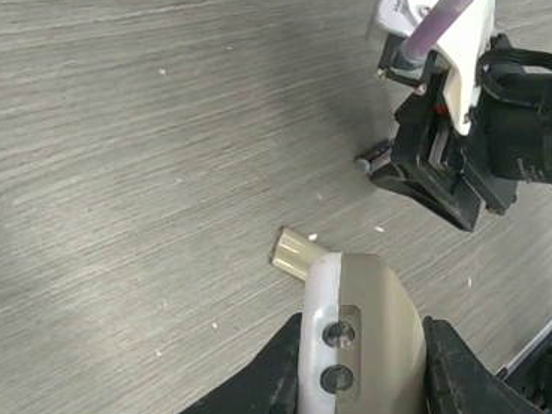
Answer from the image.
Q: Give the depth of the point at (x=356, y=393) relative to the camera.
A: 97 mm
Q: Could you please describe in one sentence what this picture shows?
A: A grey, streaked surface scattered with tiny pale specks is seen from above, with a short beige piece lying near a rounded beige-and-white part at the bottom and black mechanical equipment at the upper right.
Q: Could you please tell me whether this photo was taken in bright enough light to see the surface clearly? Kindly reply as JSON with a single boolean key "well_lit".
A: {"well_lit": true}
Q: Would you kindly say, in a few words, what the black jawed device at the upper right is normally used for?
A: Gripping and holding objects
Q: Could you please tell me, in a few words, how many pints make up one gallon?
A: Eight pints
